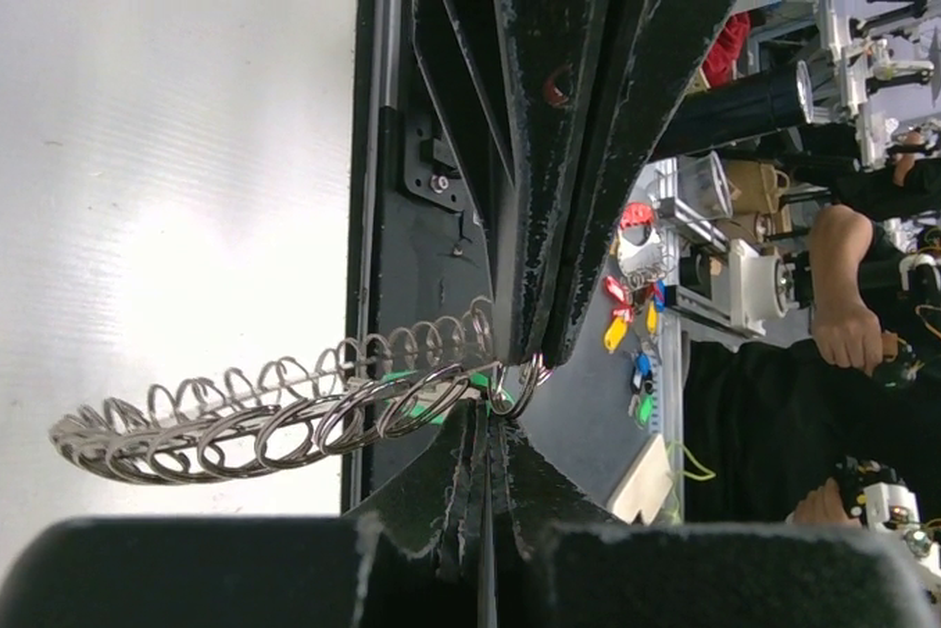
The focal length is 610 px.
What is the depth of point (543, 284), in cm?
11.0
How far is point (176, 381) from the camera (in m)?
0.305
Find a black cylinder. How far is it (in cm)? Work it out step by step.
Location: (762, 104)
Endpoints: (722, 87), (737, 140)
Span in pixels = √((737 − 722)² + (140 − 87)²) = 55 px
Real span ≈ 6.3 cm
Distance = focal length × real span / span in pixels = 610 × 6.3 / 55 = 69.9 cm
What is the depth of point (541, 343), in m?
0.122
